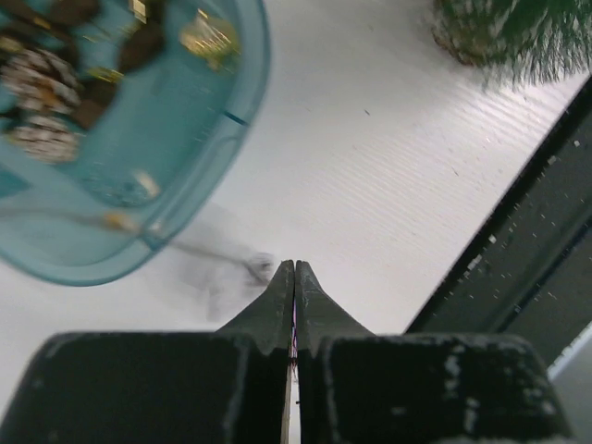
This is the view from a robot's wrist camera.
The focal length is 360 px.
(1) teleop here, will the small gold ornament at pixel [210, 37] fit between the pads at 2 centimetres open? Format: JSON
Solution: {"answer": false}
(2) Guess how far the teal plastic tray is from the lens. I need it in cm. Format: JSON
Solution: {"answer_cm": 29.6}
